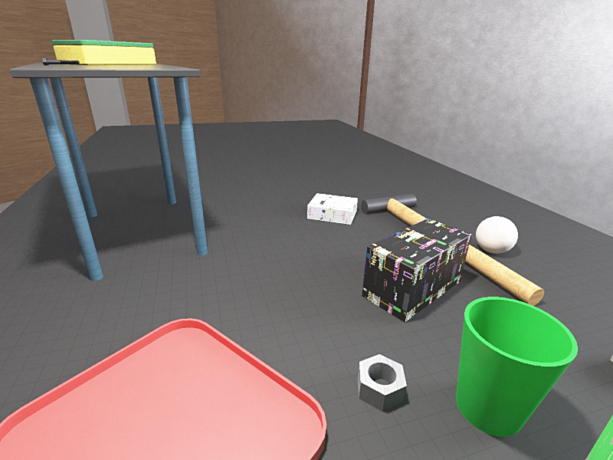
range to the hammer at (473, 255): 19.4 inches
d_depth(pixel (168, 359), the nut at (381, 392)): 1.9 inches
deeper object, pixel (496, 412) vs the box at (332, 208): the box at (332, 208)
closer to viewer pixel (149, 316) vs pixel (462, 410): pixel (462, 410)
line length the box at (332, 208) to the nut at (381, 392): 14.8 inches
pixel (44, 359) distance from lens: 13.4 inches
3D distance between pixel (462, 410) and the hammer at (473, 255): 10.0 inches
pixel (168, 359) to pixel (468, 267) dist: 16.2 inches
